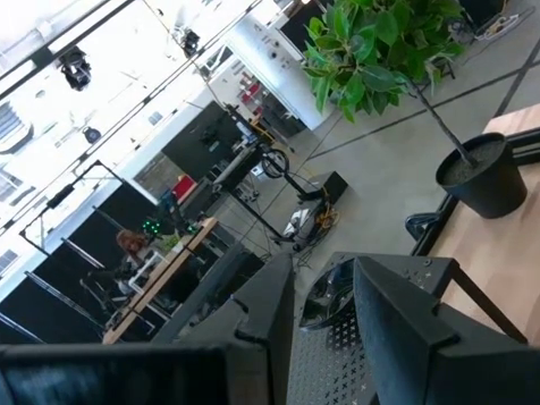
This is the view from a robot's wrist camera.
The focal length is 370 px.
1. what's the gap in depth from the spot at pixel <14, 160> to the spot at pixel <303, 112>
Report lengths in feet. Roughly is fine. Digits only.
4
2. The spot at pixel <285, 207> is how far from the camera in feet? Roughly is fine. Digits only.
13
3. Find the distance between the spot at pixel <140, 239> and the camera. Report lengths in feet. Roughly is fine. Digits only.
11
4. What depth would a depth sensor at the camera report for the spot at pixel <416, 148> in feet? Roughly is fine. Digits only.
10
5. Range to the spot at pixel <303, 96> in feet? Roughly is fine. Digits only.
16
